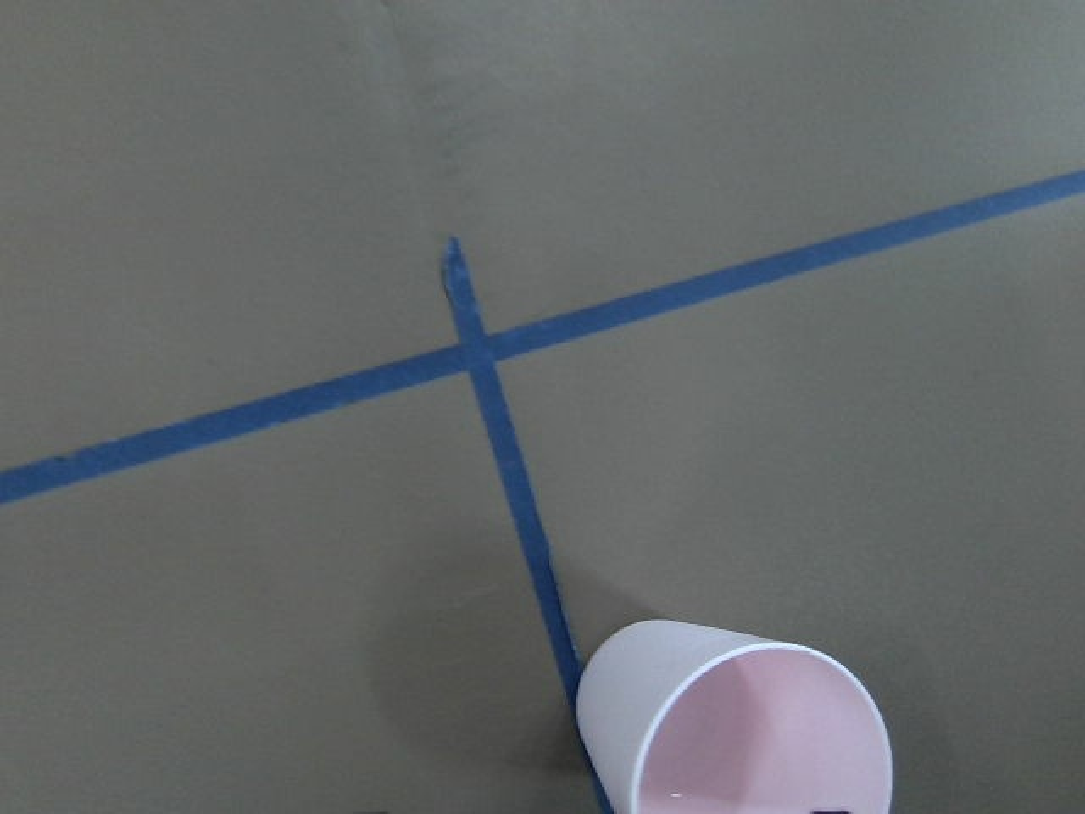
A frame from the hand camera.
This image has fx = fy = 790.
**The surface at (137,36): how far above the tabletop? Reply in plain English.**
Its height is 0.0in.

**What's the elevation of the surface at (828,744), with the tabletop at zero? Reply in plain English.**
It's 1.6in up.

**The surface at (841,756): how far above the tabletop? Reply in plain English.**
Its height is 1.8in.

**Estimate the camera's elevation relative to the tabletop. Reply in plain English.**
The camera is at 11.0in.

